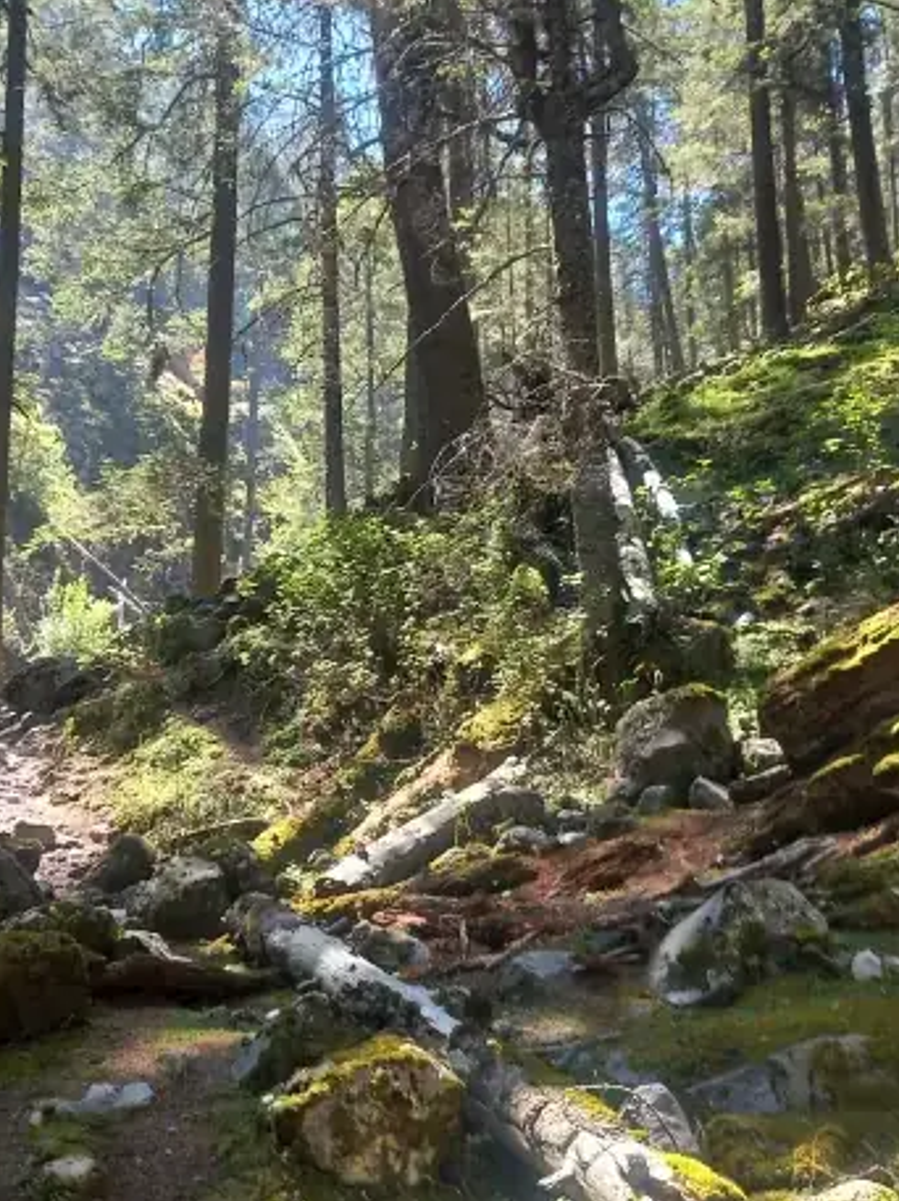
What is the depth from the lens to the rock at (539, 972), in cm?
551.6
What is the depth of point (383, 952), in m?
6.008
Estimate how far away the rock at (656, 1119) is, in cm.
372.1
